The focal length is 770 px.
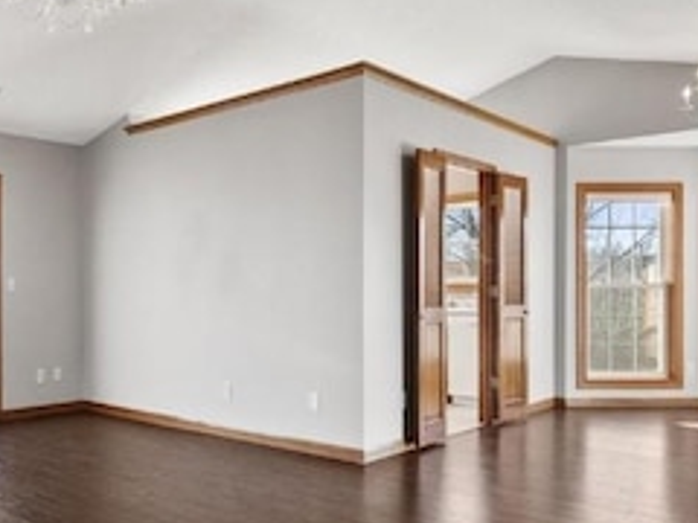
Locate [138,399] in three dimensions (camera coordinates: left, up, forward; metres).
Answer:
(1.86, -1.20, 6.35)

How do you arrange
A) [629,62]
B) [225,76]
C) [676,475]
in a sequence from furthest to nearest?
[629,62], [225,76], [676,475]

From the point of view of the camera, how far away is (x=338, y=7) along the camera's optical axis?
5.31 m

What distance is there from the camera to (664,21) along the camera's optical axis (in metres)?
5.60

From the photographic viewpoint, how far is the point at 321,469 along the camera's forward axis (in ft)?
15.8

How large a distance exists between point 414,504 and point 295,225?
7.09 ft

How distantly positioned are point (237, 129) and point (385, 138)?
118 cm

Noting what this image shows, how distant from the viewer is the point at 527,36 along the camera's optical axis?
657cm

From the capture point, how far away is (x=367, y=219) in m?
5.16

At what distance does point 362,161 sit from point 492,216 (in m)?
1.91

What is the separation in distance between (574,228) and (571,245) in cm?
17

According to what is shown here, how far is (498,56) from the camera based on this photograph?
23.3 feet

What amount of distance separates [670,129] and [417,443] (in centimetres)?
369

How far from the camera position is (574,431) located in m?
6.44

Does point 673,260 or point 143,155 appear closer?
point 143,155

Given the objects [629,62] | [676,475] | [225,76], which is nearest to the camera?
[676,475]

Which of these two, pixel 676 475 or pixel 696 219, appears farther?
pixel 696 219

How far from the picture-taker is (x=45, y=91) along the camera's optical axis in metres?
5.74

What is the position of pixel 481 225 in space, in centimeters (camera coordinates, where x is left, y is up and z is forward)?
(-101, 28, 669)

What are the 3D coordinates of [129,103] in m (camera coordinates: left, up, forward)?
(1.88, 1.33, 6.26)

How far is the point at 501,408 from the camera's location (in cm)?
679

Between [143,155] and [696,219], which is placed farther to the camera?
[696,219]

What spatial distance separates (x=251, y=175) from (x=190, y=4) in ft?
4.31
